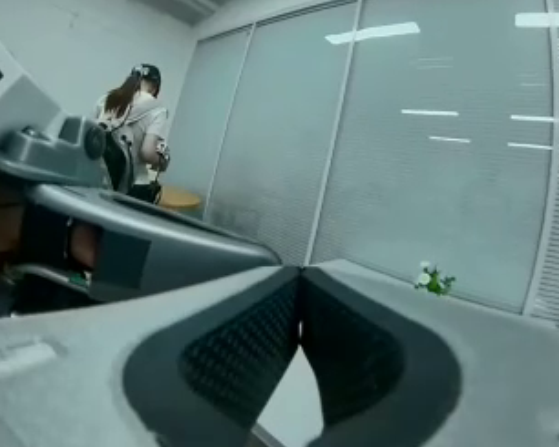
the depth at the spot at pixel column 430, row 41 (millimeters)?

I'd say 1108 millimeters.

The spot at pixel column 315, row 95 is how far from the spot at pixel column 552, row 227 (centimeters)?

Estimated: 147.6 centimeters.

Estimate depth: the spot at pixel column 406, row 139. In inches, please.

Close to 49.6 inches.

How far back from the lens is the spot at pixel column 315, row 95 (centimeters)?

Roughly 163.9 centimeters from the viewpoint.

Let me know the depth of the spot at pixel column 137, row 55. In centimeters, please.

The depth is 253.0 centimeters.

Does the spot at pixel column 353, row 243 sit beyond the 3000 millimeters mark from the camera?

No.

